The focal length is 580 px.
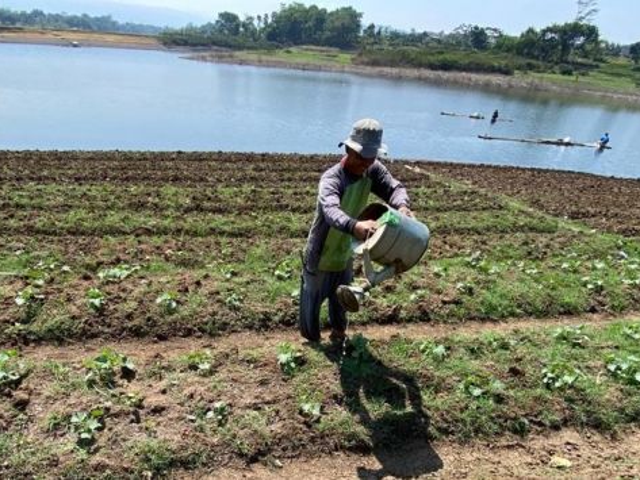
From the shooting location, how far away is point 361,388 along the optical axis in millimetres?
6580

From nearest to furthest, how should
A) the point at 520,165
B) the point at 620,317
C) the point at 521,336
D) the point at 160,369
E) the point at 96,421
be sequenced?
the point at 96,421, the point at 160,369, the point at 521,336, the point at 620,317, the point at 520,165

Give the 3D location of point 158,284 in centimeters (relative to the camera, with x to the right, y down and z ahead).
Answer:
(-257, 71, 915)

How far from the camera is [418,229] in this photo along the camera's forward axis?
5.59 m

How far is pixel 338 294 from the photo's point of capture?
6347 millimetres

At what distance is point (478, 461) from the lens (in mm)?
6043

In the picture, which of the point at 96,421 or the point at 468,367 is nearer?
the point at 96,421

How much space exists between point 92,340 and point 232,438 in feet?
10.0

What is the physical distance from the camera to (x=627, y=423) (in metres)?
6.89

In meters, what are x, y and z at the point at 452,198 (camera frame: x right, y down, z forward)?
(4.30, -1.37, 19.49)

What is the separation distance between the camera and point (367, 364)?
22.9ft

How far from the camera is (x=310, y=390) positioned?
6.41 metres

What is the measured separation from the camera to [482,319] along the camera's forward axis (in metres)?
9.72

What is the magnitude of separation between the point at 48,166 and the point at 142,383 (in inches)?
600

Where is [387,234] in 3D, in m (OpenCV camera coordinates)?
(0.60, -0.05, 5.33)

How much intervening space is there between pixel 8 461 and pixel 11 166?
15939 mm

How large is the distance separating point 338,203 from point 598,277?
26.0 feet

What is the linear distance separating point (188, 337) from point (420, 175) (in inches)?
674

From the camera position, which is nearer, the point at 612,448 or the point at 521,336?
the point at 612,448

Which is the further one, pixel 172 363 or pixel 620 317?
pixel 620 317

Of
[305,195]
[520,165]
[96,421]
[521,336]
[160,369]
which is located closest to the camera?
[96,421]

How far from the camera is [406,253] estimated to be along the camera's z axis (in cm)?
557

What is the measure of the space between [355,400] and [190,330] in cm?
292
